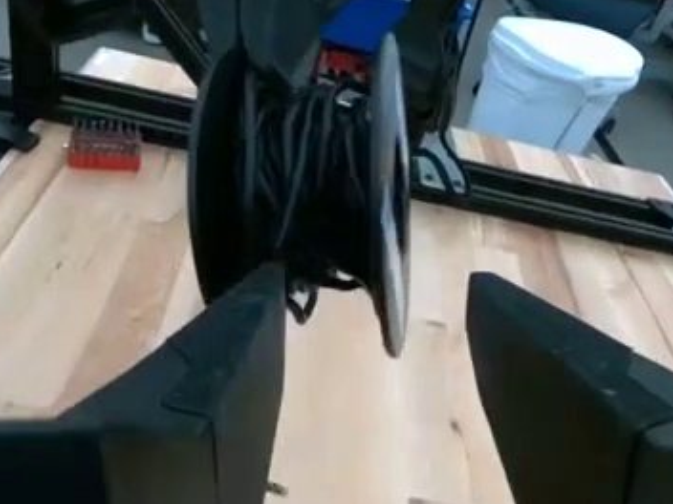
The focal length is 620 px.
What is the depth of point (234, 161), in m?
0.114
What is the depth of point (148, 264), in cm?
48.9
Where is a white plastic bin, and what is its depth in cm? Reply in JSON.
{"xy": [563, 67], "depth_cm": 162.6}
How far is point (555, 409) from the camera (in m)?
0.074
